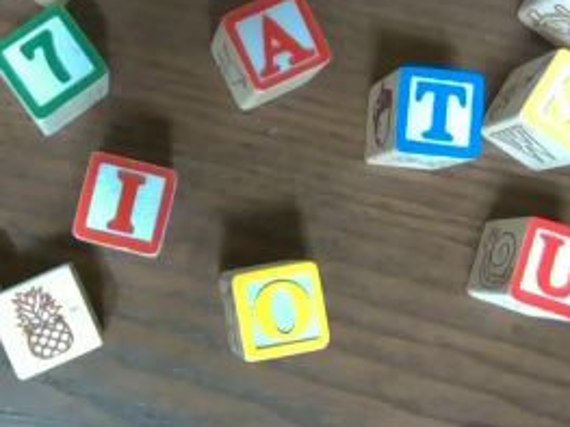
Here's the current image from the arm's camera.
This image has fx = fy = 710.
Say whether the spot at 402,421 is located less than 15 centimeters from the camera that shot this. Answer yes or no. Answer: No
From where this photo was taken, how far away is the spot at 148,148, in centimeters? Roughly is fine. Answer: 26 centimeters
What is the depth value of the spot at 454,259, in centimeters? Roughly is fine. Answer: 29 centimeters
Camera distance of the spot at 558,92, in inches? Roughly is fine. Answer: 11 inches
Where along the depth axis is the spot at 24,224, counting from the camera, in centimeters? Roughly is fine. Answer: 25 centimeters
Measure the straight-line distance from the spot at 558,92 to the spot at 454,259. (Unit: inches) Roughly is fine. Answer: 3 inches
